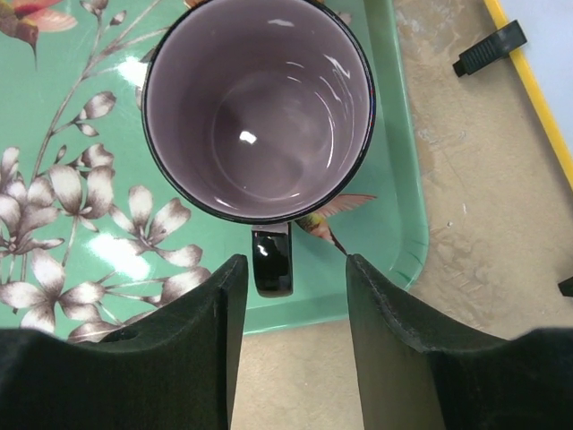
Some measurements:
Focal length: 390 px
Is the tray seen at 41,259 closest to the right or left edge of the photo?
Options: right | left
left
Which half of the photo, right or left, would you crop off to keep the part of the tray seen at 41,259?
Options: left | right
right
